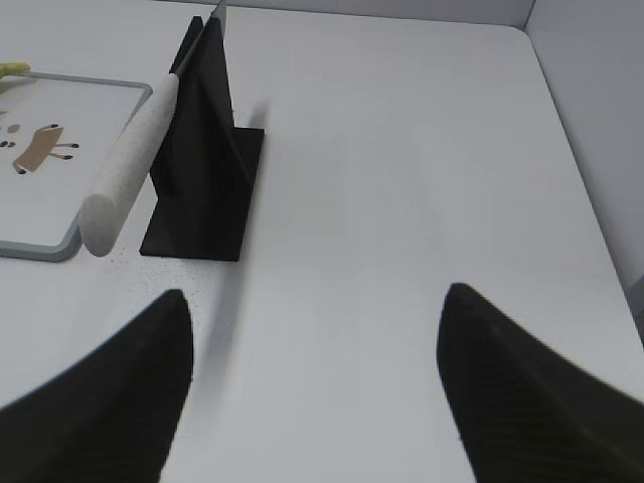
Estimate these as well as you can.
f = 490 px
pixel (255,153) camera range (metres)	0.47
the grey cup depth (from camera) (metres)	No grey cup in this image.
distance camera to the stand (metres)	0.38
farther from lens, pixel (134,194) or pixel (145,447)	pixel (134,194)
